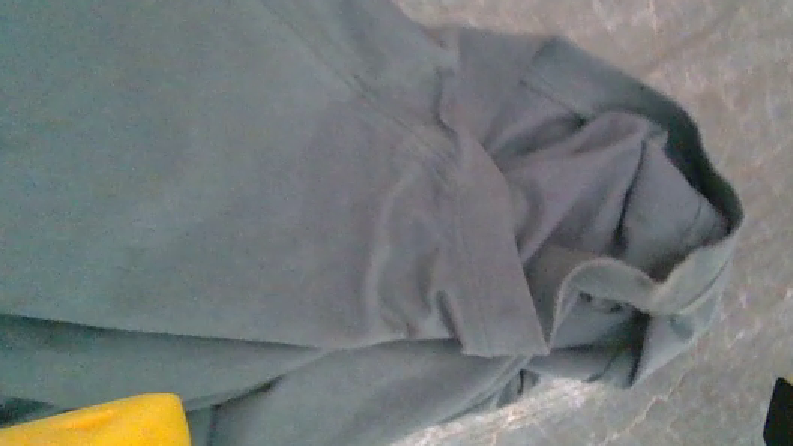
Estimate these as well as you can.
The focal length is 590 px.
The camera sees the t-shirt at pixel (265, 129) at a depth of 239 millimeters.
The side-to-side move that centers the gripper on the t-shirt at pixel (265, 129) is 85 millimeters to the left.
